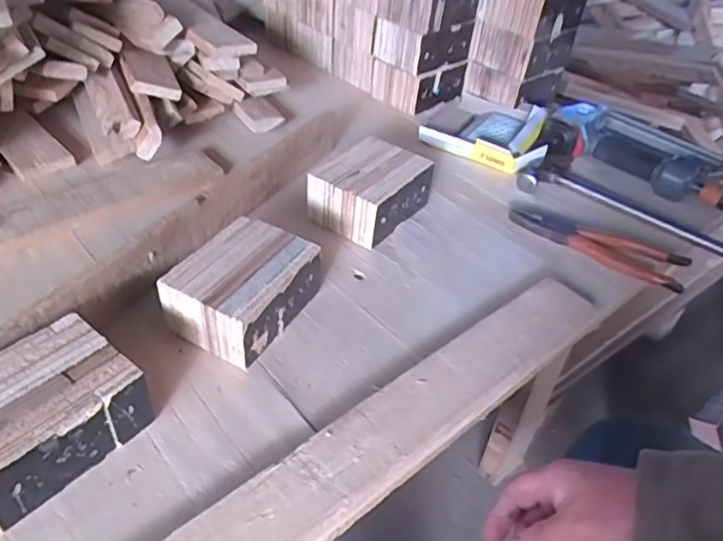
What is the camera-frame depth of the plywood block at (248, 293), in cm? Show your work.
Edge pixels: (289, 232), (187, 340)
Physical span across the view ≈ 13.6 cm
Apparent span = √((289 - 187)² + (340 - 232)²) = 149 px
Focal length ≈ 600 px
Distance = focal length × physical span / apparent span = 600 × 13.6 / 149 = 54.8 cm
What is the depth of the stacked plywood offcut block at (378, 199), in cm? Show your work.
Edge pixels: (306, 192), (430, 192)
Physical span across the view ≈ 14.0 cm
Apparent span = 430 - 306 = 124 px
Distance = focal length × physical span / apparent span = 600 × 14.0 / 124 = 67.7 cm
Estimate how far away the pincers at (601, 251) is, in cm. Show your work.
Edge pixels: (510, 205), (686, 266)
Physical span across the view ≈ 21.2 cm
Apparent span = √((686 - 510)² + (266 - 205)²) = 186 px
Distance = focal length × physical span / apparent span = 600 × 21.2 / 186 = 68.4 cm
